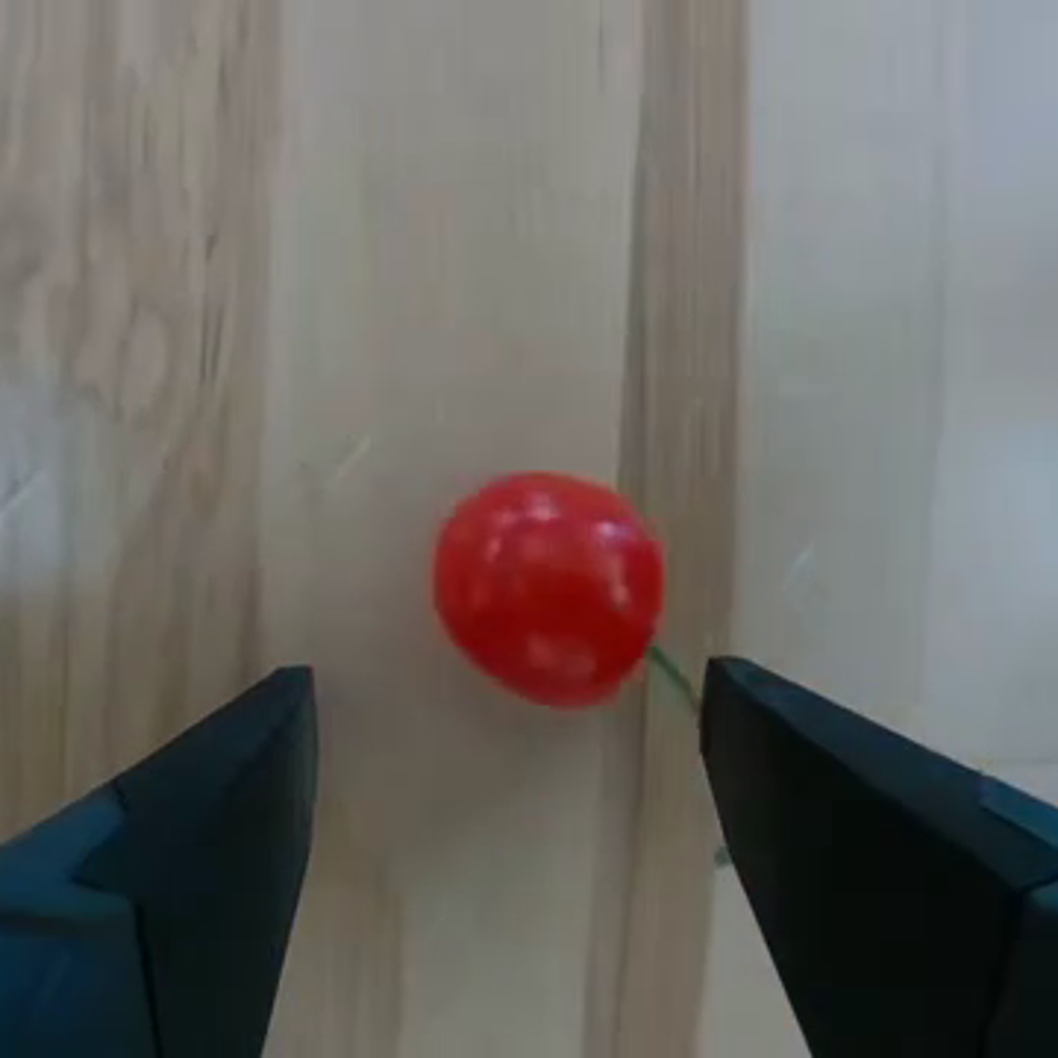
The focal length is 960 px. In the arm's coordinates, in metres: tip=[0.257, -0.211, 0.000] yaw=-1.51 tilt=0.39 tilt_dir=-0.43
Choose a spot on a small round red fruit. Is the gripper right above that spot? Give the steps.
Small round red fruit: at (548, 556)
Where the gripper would land: (500, 702)
Offset right in the image ≈ 0.004 m
Offset up in the image ≈ 0.017 m
Image right, in the arm's axes = (cos(yaw), sin(yaw)) = (cos(-1.51), sin(-1.51)) = (0.061, -0.998)
Image up, in the arm's axes = (-sin(yaw), cos(yaw)) = (0.998, 0.061)
Move = offset right × image right + offset up × image up = 0.004 × (0.061, -0.998) + 0.017 × (0.998, 0.061) = (0.017, -0.003) m
Target = tip + move = (0.257, -0.211) + (0.017, -0.003) = (0.274, -0.214) m
Distance to move = √(0.017² + (-0.003)²) = 0.017 m
Lined up (within 0.02 m)? 0.017 < 0.02, so yes
